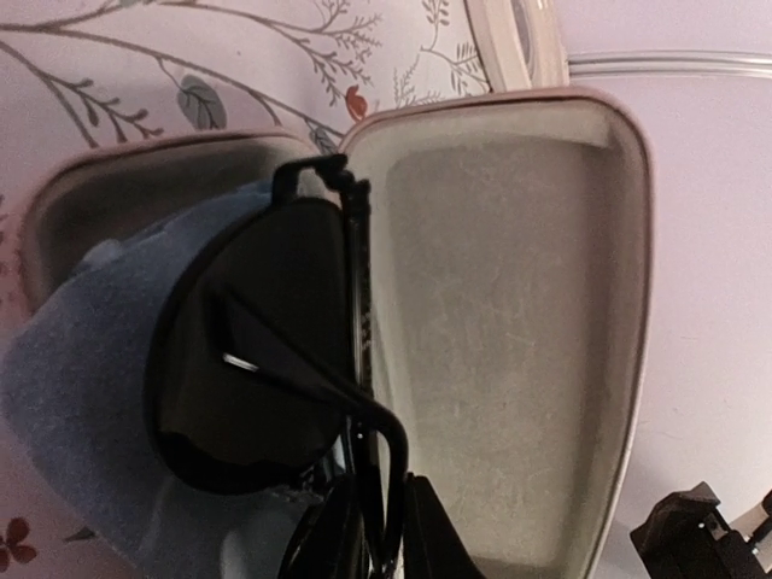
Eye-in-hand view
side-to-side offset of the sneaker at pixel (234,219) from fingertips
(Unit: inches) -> Not in this picture
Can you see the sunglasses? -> Yes
